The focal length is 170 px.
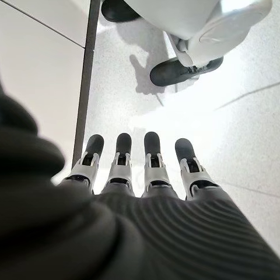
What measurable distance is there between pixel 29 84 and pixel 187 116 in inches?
14.88

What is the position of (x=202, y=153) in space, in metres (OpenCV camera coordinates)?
(0.173, 0.038, 0.502)

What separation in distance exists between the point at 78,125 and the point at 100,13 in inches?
11.94

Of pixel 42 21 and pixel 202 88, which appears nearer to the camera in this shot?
pixel 42 21

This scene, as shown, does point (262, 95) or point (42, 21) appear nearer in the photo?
point (42, 21)

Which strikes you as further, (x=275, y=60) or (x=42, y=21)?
(x=275, y=60)

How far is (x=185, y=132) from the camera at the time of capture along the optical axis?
49.6 cm

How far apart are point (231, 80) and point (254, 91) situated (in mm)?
60

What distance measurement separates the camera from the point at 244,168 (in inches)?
19.50

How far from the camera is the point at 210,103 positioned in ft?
1.564

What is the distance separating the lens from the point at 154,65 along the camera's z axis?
469mm

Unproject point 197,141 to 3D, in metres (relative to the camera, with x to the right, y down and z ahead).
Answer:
(0.159, 0.004, 0.497)

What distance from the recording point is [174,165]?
20.31 inches

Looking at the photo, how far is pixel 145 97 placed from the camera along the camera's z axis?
486mm

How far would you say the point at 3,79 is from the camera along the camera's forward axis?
24.1 cm

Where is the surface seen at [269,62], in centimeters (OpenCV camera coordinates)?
(30.5, -18.5, 44.2)

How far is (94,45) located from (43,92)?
22.9 cm

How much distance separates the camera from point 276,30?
1.394 ft

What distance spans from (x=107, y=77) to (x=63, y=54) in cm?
14.7

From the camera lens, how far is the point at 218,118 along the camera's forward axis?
1.580ft

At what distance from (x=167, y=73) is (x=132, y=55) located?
4.20 inches
